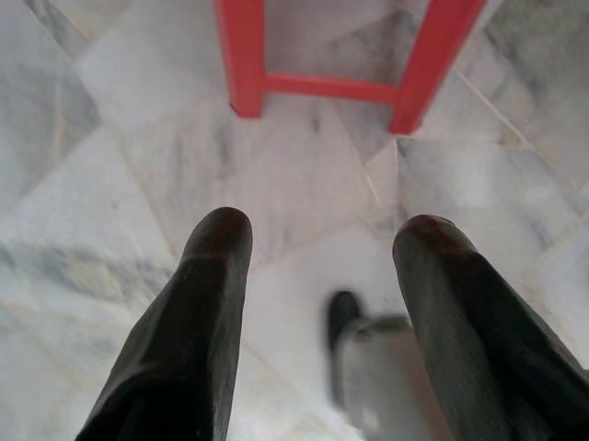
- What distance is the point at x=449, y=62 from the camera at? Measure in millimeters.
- Around 467 millimeters
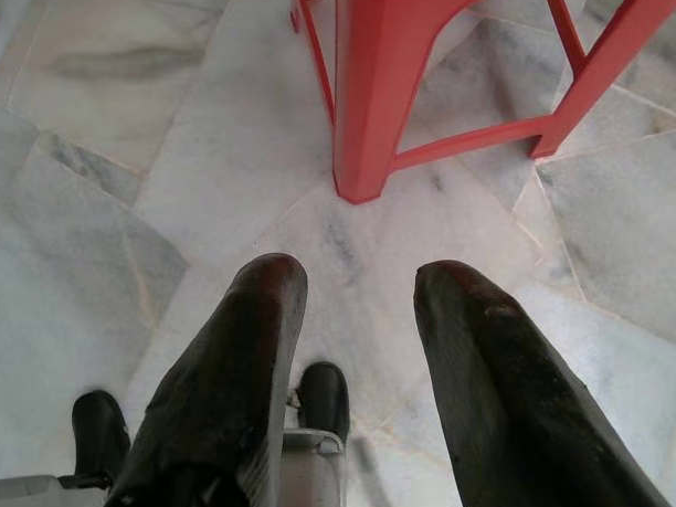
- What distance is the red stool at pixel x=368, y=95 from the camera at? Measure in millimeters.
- Around 370 millimeters
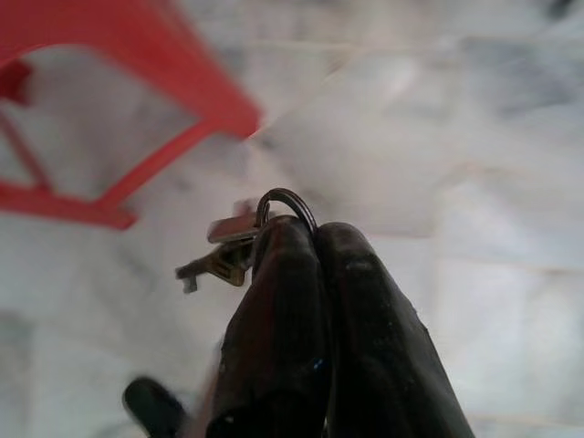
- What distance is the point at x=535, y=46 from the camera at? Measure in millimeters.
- Around 740 millimeters
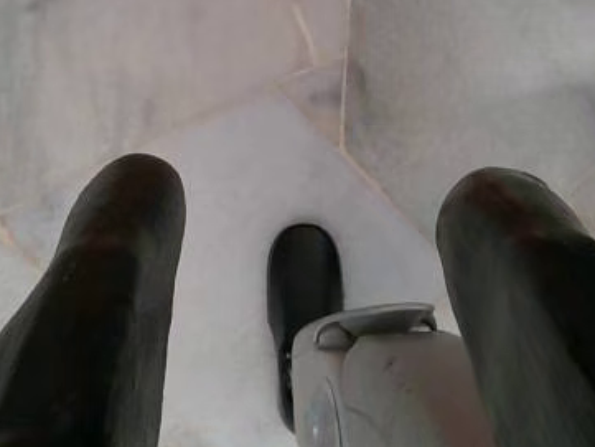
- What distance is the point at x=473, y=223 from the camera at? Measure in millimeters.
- Around 96 millimeters
